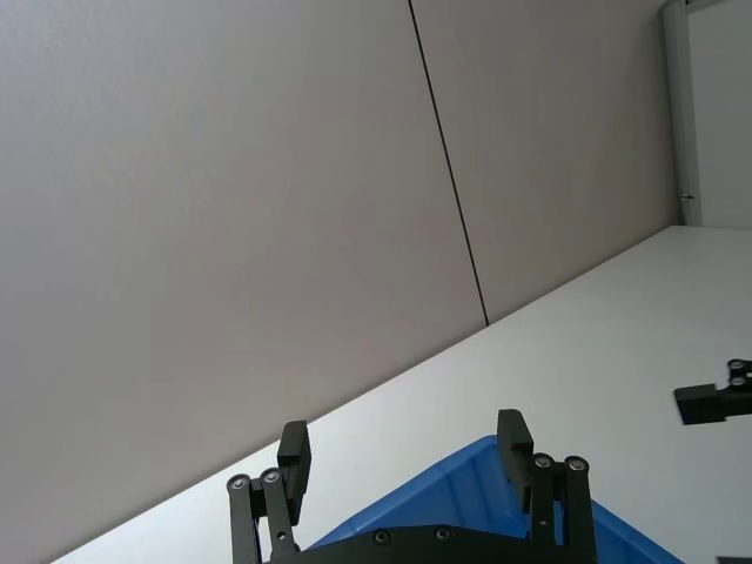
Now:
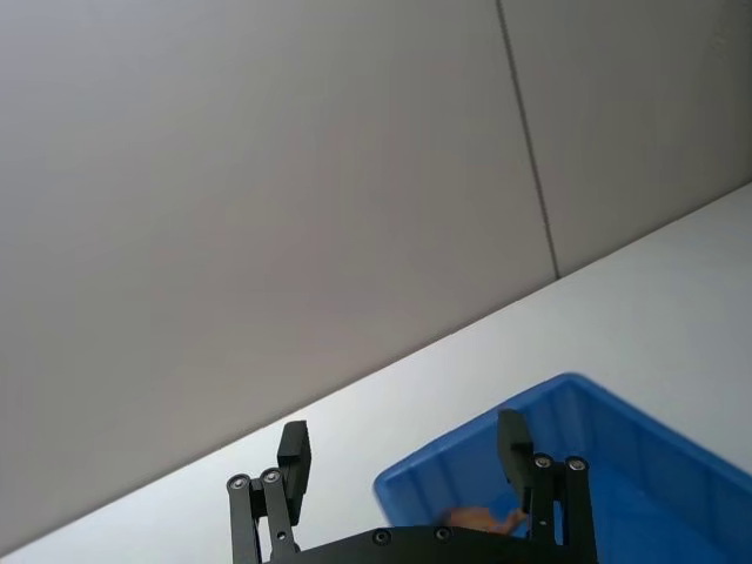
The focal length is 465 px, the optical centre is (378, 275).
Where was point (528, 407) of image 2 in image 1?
[449, 479]
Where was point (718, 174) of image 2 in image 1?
[620, 227]
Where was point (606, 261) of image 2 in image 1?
[526, 311]
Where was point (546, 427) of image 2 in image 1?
[470, 499]
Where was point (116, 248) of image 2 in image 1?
out of view
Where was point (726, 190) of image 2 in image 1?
[628, 242]
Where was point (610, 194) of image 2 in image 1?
[526, 246]
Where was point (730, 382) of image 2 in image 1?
[642, 436]
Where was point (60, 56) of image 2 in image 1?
out of view
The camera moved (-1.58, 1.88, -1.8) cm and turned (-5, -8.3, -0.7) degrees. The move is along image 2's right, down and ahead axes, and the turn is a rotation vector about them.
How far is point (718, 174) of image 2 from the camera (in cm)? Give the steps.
In image 1: (620, 227)
Lens distortion: small
With the camera's turn undone = (620, 227) rotated by (5, 8.3, 0.7) degrees = (718, 183)
Disparity in y = 183 - 174 = 9 px, too small to triangulate
Depth by eye ≈ 72.8 cm
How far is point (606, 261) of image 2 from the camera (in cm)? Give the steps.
In image 1: (526, 311)
Lens distortion: small
With the camera's turn undone = (526, 311) rotated by (5, 8.3, 0.7) degrees = (604, 274)
Disparity in y = 274 - 261 = 13 px
Pixels from centre = 274 - 275 = -1 px
Depth = (focal length × move down - pixels from centre × move ahead) / disparity = (465 × 1.88 - (-1) × (-1.8)) / 13 = (874.2 - 1.8) / 13 = 872.4 / 13 = 67.1 cm
